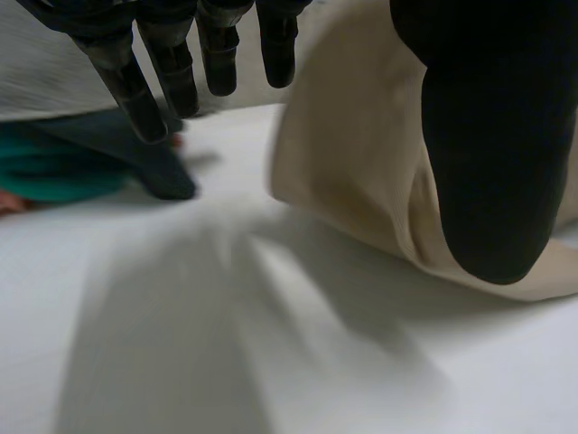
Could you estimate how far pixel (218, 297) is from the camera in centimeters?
16.6 cm.
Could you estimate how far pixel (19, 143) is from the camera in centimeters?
23.8 cm.
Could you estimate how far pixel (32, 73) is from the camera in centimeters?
22.1 cm.
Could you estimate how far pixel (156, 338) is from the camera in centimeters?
14.5 cm.
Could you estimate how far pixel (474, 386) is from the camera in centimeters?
12.0 cm.
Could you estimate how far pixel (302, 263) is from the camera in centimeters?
18.6 cm.
